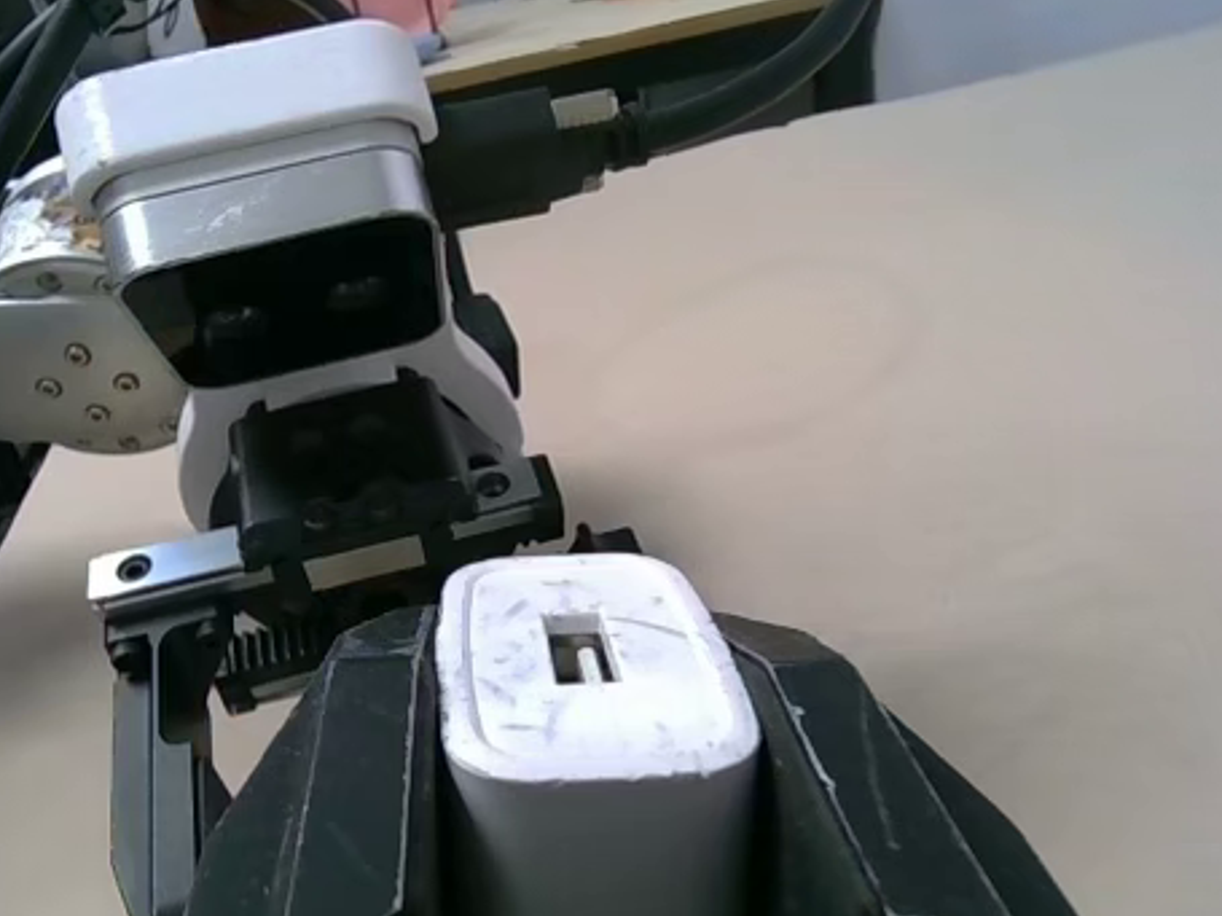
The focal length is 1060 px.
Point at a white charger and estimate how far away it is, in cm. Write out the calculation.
Location: (586, 785)
Endpoints: (455, 851), (747, 851)
Apparent size = 747 − 455 = 292 px
Physical size ≈ 2.0 cm
Distance from the camera = focal length × physical size ÷ apparent size = 1060 × 2.0 ÷ 292 = 7.3 cm
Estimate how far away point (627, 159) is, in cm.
15.2
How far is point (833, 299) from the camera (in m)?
0.399
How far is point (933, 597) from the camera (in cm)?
23.1
